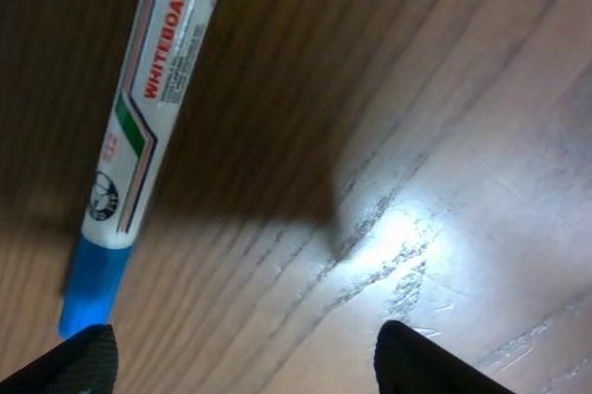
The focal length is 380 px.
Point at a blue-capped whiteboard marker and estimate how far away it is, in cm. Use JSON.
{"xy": [135, 153], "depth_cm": 9.5}
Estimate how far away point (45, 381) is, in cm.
6.6
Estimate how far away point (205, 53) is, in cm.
9.6
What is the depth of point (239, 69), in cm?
9.7
